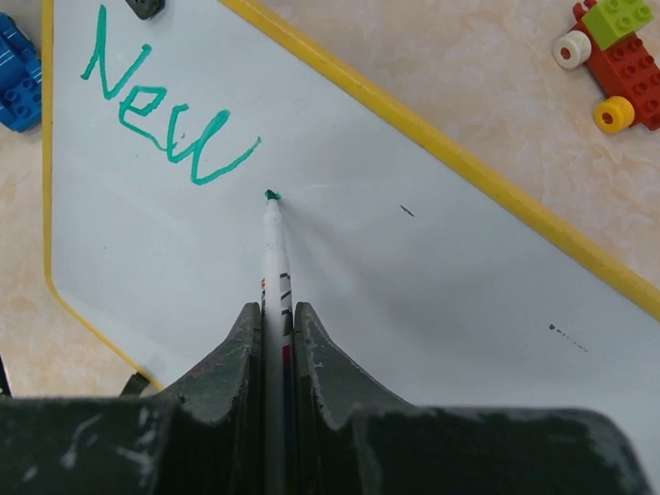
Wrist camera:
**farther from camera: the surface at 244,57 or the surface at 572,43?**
The surface at 572,43.

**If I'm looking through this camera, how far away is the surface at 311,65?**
14.4 cm.

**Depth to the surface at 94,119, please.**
20.5 cm.

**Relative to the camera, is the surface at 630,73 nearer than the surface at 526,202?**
No.

